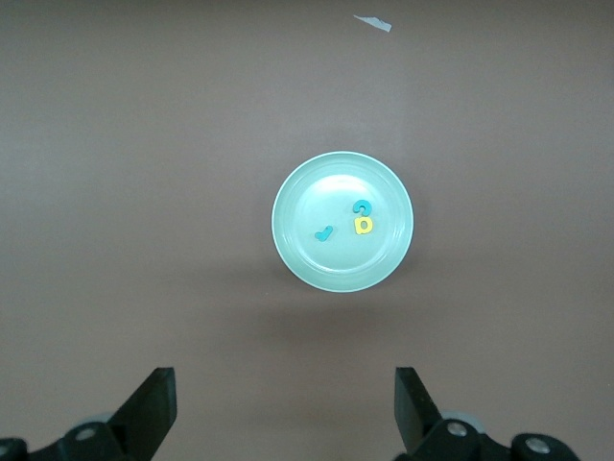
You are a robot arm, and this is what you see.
Input: What's the distance from my viewpoint to the green plate at 342,235?
(A) 54.0 centimeters
(B) 26.5 centimeters
Output: (A) 54.0 centimeters
Input: distance from camera to the surface at 221,86?
(A) 53.1 centimeters
(B) 207.8 centimeters
(C) 105.0 centimeters
Output: (A) 53.1 centimeters
Input: Measure the straight-line distance from the green plate at 342,235 to the surface at 180,199.
(A) 24.4 centimeters
(B) 10.3 centimeters
(C) 15.9 centimeters
Output: (A) 24.4 centimeters
Input: Estimate the camera's range to the surface at 557,301.
(A) 54.2 centimeters
(B) 9.9 centimeters
(C) 30.7 centimeters
(D) 17.4 centimeters
Output: (A) 54.2 centimeters
